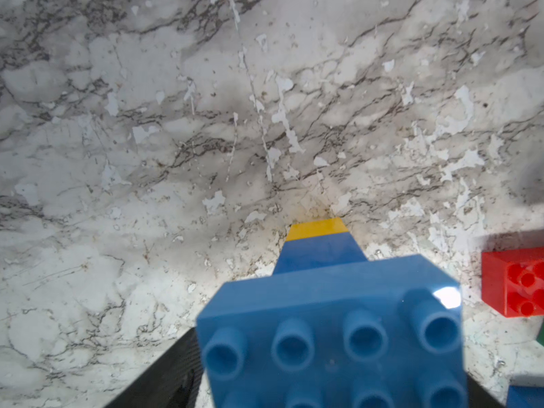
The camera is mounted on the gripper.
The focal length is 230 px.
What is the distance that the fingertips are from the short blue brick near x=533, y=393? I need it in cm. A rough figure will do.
18 cm.

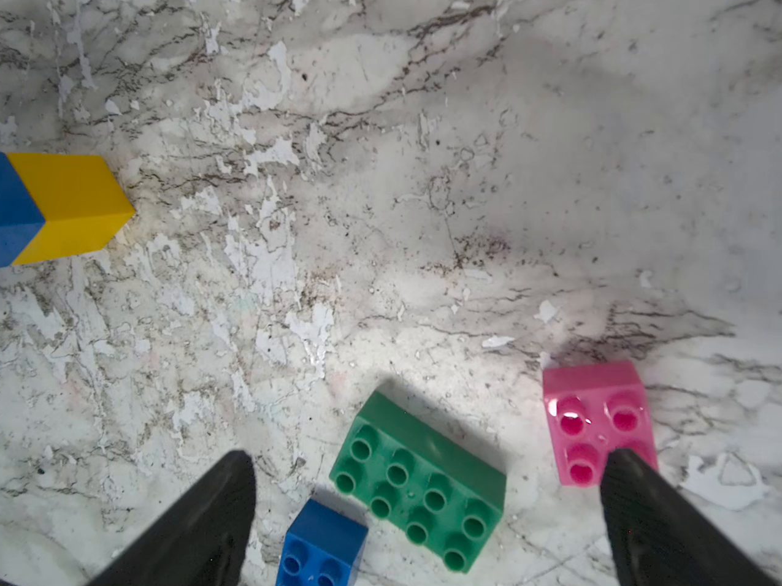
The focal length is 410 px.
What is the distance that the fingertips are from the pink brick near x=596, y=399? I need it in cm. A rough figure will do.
7 cm.

